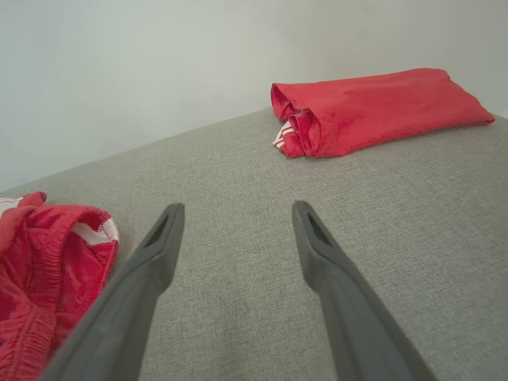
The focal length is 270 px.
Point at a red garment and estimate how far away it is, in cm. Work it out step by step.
Location: (354, 114)
Endpoints: (285, 122), (479, 102)
Size in the image = sqrt((479 - 285)**2 + (122 - 102)**2) = 195 px
Physical size ~ 20.6 cm
Depth = focal length * physical size / size in the image = 270 * 20.6 / 195 = 28.5 cm
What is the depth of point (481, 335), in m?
0.133
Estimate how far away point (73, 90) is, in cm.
53.1
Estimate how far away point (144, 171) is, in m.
0.339
